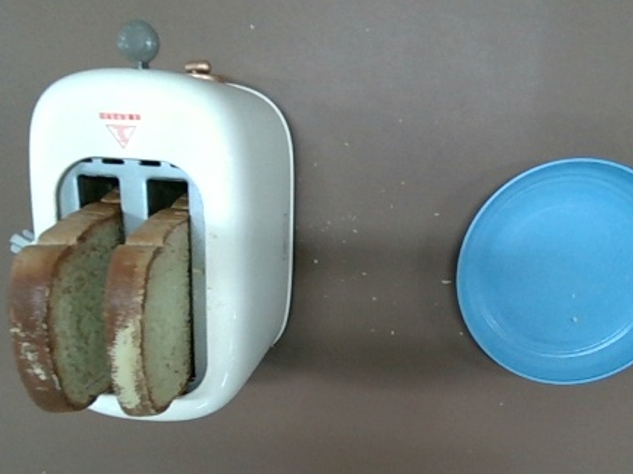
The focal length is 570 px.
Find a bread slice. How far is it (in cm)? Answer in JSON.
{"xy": [59, 272], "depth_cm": 28.5}
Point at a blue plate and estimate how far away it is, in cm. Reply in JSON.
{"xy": [573, 261], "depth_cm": 50.0}
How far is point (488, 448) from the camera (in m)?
0.554
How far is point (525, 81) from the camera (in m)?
0.465
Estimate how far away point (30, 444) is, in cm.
56.1
